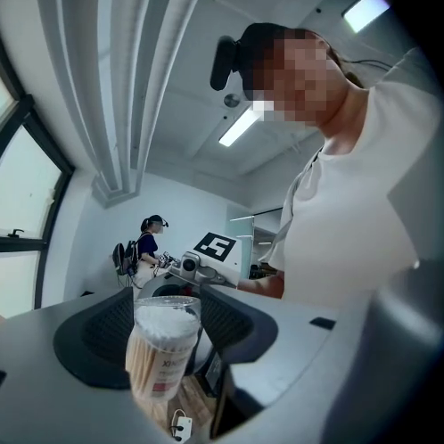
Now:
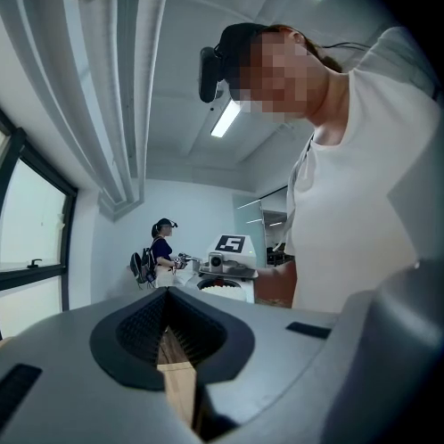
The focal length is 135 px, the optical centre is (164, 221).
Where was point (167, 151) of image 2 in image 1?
[172, 149]
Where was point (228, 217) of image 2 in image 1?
[219, 227]
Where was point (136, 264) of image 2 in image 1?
[119, 255]
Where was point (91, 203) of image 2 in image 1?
[85, 185]
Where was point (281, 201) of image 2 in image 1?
[273, 221]
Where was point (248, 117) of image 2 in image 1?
[259, 130]
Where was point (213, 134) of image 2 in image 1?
[221, 141]
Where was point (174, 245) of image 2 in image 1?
[160, 243]
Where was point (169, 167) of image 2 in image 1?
[171, 166]
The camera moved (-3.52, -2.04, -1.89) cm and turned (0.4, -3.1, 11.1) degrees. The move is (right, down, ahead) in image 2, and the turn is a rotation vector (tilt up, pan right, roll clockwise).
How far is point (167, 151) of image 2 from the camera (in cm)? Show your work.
In image 1: (172, 149)
Lens distortion: too large to triangulate
Depth ≈ 285.6 cm
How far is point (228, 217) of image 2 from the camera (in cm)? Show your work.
In image 1: (219, 227)
Lens distortion: small
Corrected for the turn = (219, 227) rotated by (-0.4, 3.1, -11.1) degrees = (228, 216)
Disparity in y = 216 − 217 = -1 px, too small to triangulate
Depth ≈ 267.1 cm
